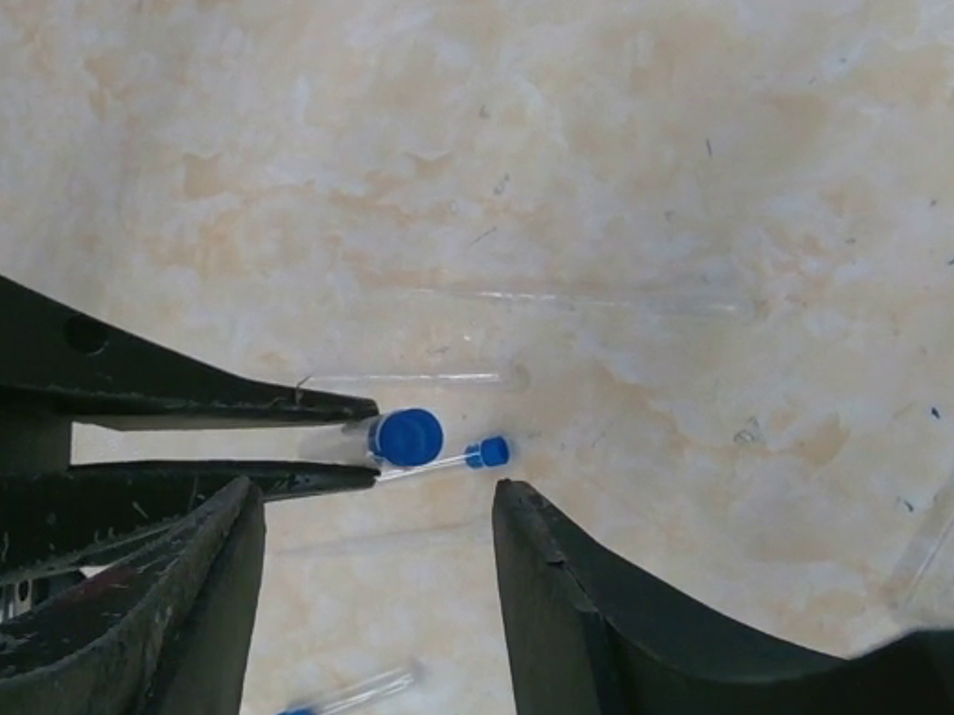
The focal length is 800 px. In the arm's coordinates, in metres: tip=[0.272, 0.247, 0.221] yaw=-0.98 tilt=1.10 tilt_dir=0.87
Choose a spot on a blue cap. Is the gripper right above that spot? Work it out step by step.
Blue cap: at (406, 433)
Spot straight below the gripper: (628, 505)
Gap right in the image ≈ -0.008 m
Gap up in the image ≈ 0.014 m
Image right, in the arm's axes = (cos(yaw), sin(yaw)) = (cos(-0.98), sin(-0.98)) = (0.557, -0.830)
Image up, in the arm's axes = (-sin(yaw), cos(yaw)) = (0.830, 0.557)
Move = gap right * image right + gap up * image up = -0.008 * (0.557, -0.830) + 0.014 * (0.830, 0.557) = (0.007, 0.014) m
New position = tip + move = (0.272, 0.247) + (0.007, 0.014) = (0.279, 0.261) m
Length of the move = sqrt(0.007^2 + 0.014^2) = 0.016 m
Lined up (within 0.02 m)? 0.016 < 0.02, so yes
